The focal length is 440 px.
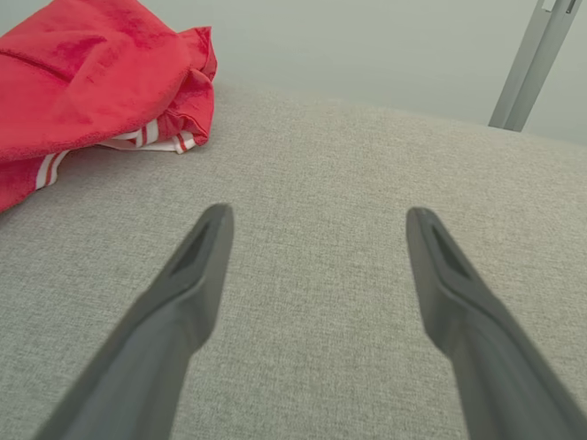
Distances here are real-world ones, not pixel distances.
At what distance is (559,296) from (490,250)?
4.9cm

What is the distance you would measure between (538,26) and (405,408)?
73.9 centimetres

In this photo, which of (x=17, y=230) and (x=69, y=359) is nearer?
(x=69, y=359)

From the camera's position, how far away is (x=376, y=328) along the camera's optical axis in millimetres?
232

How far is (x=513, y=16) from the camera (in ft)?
2.259

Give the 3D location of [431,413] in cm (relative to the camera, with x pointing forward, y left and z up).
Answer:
(20.3, -6.5, -9.1)

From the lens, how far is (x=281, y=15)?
0.737 meters

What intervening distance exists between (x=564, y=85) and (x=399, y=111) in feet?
1.560

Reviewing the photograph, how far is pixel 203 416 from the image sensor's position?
0.193 meters

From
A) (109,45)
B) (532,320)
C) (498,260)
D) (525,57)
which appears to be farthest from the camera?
(525,57)

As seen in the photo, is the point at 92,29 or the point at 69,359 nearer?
the point at 69,359

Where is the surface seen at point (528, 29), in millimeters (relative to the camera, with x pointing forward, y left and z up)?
(699, -400, 324)

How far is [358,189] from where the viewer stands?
324mm

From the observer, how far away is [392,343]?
0.227 meters

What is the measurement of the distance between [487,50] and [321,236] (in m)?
0.629

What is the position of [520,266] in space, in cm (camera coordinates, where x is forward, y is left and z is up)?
(27.9, -14.8, -3.1)

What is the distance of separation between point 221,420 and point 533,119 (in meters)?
0.824

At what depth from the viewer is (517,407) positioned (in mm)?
62

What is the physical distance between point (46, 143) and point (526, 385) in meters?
0.271

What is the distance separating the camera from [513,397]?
0.063 meters

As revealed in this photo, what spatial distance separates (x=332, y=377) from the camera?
0.692 feet

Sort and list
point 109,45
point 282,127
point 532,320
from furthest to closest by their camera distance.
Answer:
point 282,127, point 109,45, point 532,320
